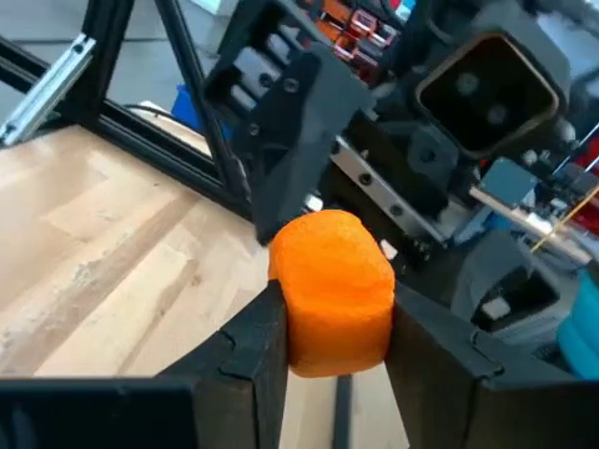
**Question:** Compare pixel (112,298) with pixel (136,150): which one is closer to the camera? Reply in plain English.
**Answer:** Of pixel (112,298) and pixel (136,150), the one in front from the camera's view is pixel (112,298).

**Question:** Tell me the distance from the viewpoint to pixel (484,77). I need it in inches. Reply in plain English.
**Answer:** Pixel (484,77) appears at a camera distance of 6.5 inches.

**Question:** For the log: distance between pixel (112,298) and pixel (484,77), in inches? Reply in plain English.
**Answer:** The real-world distance between pixel (112,298) and pixel (484,77) is approximately 12.1 inches.

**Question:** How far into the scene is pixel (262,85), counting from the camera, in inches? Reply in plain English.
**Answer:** The camera sees pixel (262,85) at a depth of 6.7 inches.

